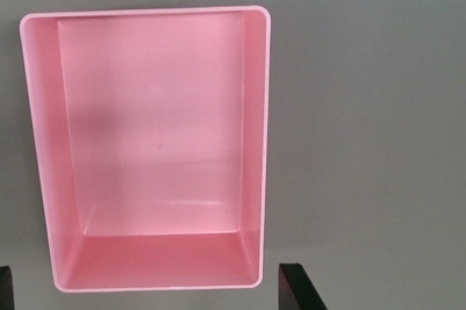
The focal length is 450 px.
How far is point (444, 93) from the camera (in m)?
0.550
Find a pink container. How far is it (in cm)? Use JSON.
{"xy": [148, 100], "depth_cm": 55.4}
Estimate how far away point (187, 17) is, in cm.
52.2
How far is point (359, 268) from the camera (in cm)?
62.8
